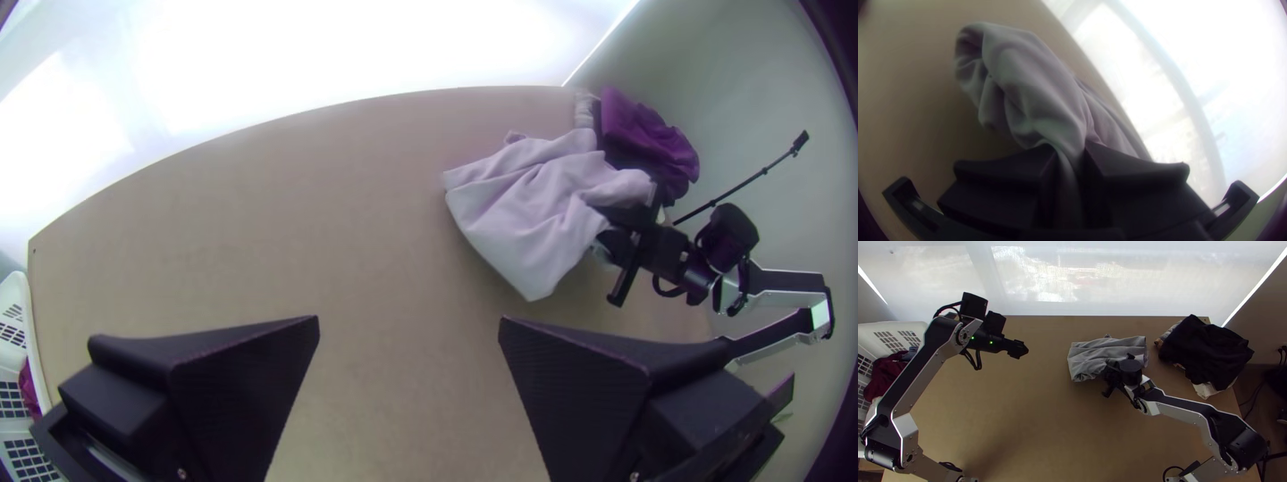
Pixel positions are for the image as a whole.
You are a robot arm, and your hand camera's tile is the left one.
What's the range from the camera to the surface at (380, 270)? About 12.5 inches.
Depth-wise, the t-shirt @ (538, 206) or the surface at (516, 118): which comes first? The t-shirt @ (538, 206).
How far off is the surface at (493, 465) from whoever took this picture? About 10.7 inches.
The surface at (374, 103) is how far from the camera? About 15.8 inches.
In this picture, how far from the camera is the surface at (483, 183)? About 13.5 inches.
Depth-wise, which is further back, the surface at (468, 123) or the surface at (449, 221)? The surface at (468, 123).
